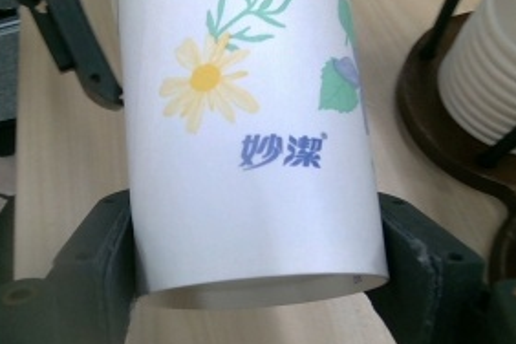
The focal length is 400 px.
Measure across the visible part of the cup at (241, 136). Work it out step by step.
True size ≈ 4.4 cm
Edge pixels: (128, 146), (365, 126)
Size in the image = √((365 − 128)² + (146 − 126)²) = 238 px
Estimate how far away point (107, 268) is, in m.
0.065
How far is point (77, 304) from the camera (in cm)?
6.4
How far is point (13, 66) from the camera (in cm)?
112.1
